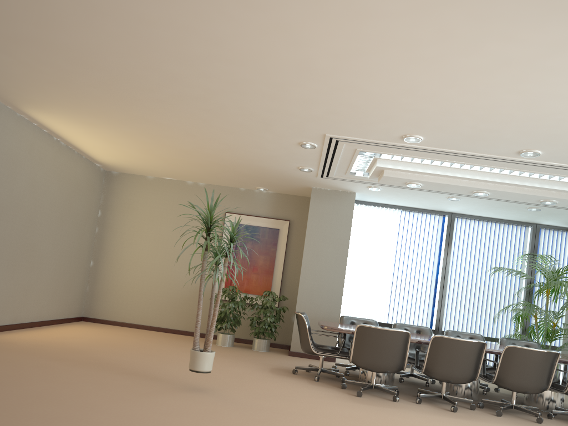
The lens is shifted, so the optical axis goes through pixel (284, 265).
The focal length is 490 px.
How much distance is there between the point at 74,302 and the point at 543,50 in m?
8.48

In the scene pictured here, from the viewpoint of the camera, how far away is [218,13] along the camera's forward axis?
3553 mm

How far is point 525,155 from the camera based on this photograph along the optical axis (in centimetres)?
558

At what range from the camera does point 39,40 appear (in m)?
4.39

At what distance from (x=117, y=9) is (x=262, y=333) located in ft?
19.6

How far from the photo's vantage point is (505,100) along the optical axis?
14.2ft

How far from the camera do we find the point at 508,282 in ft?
30.8

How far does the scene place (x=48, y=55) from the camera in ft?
15.4

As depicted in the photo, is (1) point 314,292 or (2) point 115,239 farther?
(2) point 115,239

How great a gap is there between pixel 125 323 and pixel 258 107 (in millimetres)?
5925

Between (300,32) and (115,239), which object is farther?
(115,239)

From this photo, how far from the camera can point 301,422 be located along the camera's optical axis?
424cm

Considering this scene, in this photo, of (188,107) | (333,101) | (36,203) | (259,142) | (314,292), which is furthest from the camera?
(314,292)

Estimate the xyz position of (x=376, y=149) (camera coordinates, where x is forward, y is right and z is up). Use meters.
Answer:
(6.17, 1.17, 1.46)

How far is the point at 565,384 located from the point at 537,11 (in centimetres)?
523

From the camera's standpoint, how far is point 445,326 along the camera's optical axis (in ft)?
30.6

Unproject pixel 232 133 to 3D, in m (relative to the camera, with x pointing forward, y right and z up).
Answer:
(6.32, -0.66, 1.70)

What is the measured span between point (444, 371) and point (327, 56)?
3712mm

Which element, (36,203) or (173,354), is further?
(36,203)

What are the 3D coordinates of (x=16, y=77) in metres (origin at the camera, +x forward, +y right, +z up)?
(5.39, -2.95, 2.06)

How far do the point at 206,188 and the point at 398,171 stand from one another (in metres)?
4.41

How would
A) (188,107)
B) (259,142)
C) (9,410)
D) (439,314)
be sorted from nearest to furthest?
1. (9,410)
2. (188,107)
3. (259,142)
4. (439,314)

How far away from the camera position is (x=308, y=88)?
463 cm
